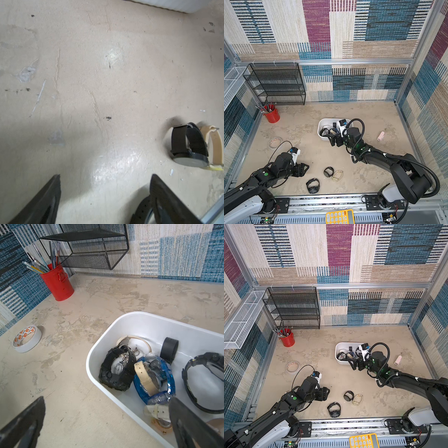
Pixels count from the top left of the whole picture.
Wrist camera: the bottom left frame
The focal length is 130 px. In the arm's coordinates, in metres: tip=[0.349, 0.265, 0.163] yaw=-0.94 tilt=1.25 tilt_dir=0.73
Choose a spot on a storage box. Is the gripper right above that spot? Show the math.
Storage box: pixel (143, 320)
Where the gripper would land: (134, 437)
Error right in the image ≈ 0.052 m
Error up in the image ≈ 0.182 m
Image right, in the arm's axes = (cos(yaw), sin(yaw)) = (cos(-0.94), sin(-0.94)) = (0.590, -0.808)
Image up, in the arm's axes = (-sin(yaw), cos(yaw)) = (0.808, 0.590)
Move = error right × image right + error up × image up = 0.052 × (0.590, -0.808) + 0.182 × (0.808, 0.590) = (0.178, 0.065) m
Target = tip + move = (0.349, 0.265) + (0.178, 0.065) = (0.527, 0.330) m
Distance to move = √(0.178² + 0.065²) = 0.189 m
Lined up (within 0.02 m)? 0.189 ≥ 0.02, so no
